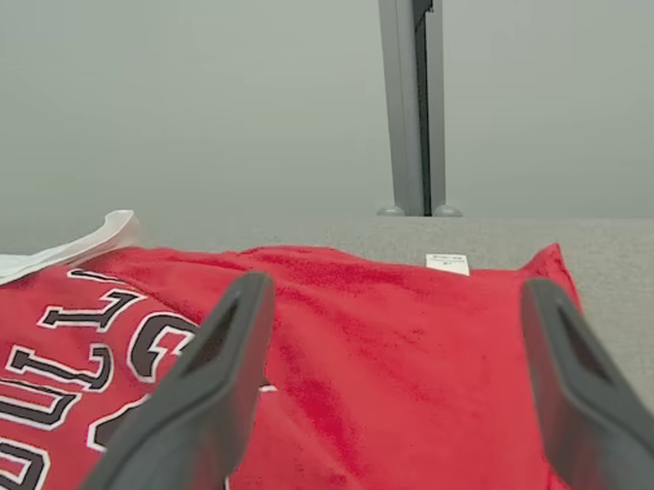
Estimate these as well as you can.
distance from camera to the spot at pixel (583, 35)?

62.7cm

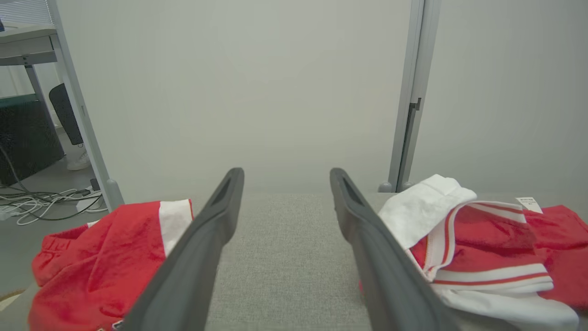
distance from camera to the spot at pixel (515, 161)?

65.0cm

